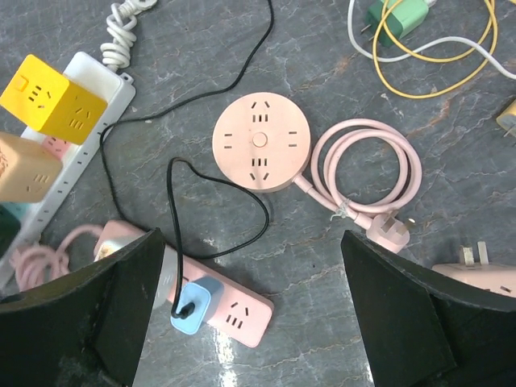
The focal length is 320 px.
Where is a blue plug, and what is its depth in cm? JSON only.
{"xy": [205, 290], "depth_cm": 27.7}
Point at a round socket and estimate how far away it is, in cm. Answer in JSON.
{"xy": [262, 131], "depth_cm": 31.7}
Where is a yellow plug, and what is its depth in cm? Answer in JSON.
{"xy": [51, 104], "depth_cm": 29.6}
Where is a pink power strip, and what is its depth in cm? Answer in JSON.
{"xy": [243, 316], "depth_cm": 30.3}
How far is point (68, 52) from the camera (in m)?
0.406
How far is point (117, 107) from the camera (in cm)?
37.1
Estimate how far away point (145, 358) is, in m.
0.346
